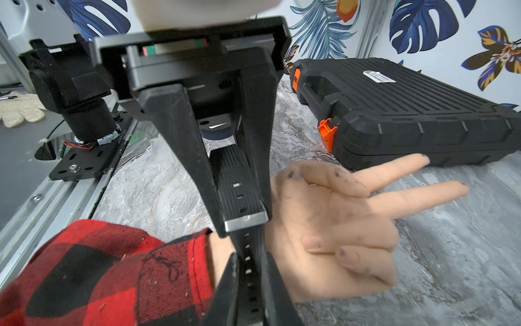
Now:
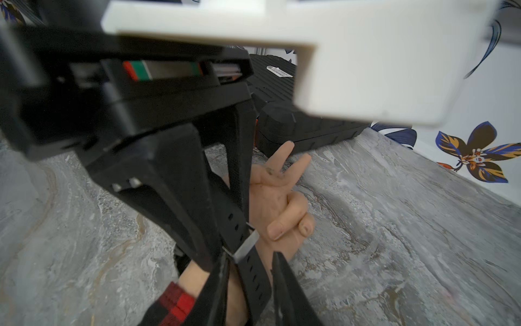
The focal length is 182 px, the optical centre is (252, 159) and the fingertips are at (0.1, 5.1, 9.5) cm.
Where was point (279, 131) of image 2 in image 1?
[359, 140]
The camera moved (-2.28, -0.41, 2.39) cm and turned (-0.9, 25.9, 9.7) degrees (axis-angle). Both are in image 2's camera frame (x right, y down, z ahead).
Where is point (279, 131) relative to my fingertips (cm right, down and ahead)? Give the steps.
Match in image 1: (359, 140)
Lens distortion: small
Without the rotation = (359, 140) rotated by (0.9, -25.9, -9.7) degrees = (263, 131)
Disparity in x = 263 - 279 = -16 px
Pixels from centre = 263 - 252 = 11 px
Depth = (focal length * move right - pixels from centre * move ahead) / disparity = (182 * (-2.28) - 11 * 2.39) / (-16) = (-414.96 - 26.29) / (-16) = -441.25 / (-16) = 27.6 cm
Right of the camera ~ 4.1 cm
Down from the camera ~ -4.0 cm
Offset = (right, down, depth) - fingertips = (4.1, -4.0, 27.6) - (0.1, 5.1, 9.5) = (4.0, -9.1, 18.1) cm
Between the fingers? no
